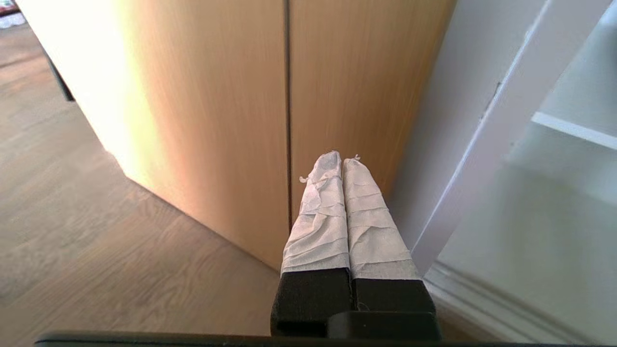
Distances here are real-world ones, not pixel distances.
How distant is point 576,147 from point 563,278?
1.230ft

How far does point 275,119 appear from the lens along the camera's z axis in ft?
1.452

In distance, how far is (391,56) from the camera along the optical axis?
0.297m

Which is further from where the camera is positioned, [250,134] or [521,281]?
[521,281]

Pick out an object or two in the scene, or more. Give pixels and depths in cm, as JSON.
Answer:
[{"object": "tan wooden door", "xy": [216, 96], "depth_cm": 48.2}]

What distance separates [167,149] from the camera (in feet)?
2.318

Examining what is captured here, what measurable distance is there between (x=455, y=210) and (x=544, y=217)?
1.737 feet

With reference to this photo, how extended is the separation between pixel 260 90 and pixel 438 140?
264mm

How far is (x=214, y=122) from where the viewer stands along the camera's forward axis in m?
0.532

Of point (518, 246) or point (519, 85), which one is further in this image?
point (518, 246)

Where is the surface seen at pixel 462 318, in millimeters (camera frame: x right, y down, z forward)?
(368, 332, 745)

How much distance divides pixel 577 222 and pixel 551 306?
0.924 ft

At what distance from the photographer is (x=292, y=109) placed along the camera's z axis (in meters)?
0.413

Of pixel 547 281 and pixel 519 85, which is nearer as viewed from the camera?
pixel 519 85

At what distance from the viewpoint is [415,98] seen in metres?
0.310

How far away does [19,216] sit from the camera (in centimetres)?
94.3

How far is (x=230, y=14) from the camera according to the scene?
0.367 metres

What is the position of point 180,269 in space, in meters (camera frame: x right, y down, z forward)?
(-0.337, 0.239, 0.827)
